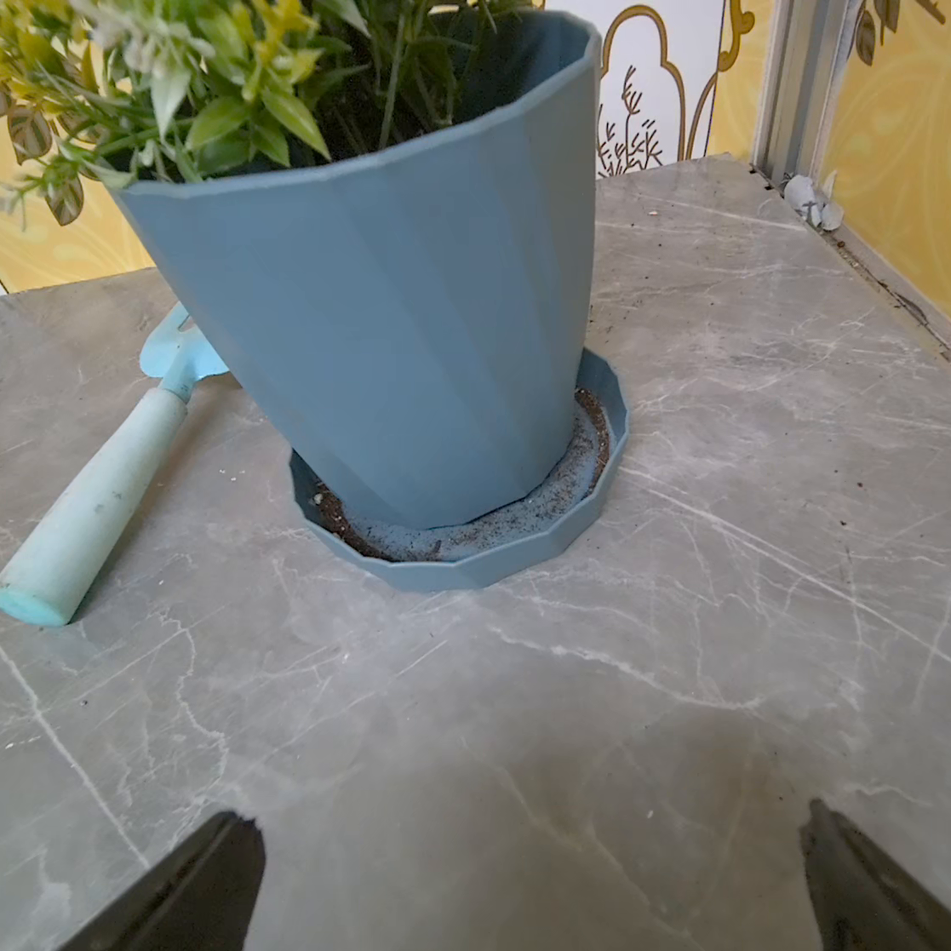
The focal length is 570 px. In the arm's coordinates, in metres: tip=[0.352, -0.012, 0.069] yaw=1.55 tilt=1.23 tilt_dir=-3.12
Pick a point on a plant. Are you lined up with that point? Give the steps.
Plant: at (175, 90)
Spot straight below the gripper: (548, 926)
Gap right in the image ≈ -0.055 m
Gap up in the image ≈ 0.100 m
Image right, in the arm's axes = (cos(yaw), sin(yaw)) = (cos(1.55), sin(1.55)) = (0.021, 1.000)
Image up, in the arm's axes = (-sin(yaw), cos(yaw)) = (-1.000, 0.021)
Move = gap right × image right + gap up × image up = -0.055 × (0.021, 1.000) + 0.100 × (-1.000, 0.021) = (-0.101, -0.053) m
Goal = tip + move = (0.352, -0.012) + (-0.101, -0.053) = (0.251, -0.065) m
Length of the move = √((-0.101)² + (-0.053)²) = 0.114 m
Lined up (within 0.02 m)? 0.114 ≥ 0.02, so no
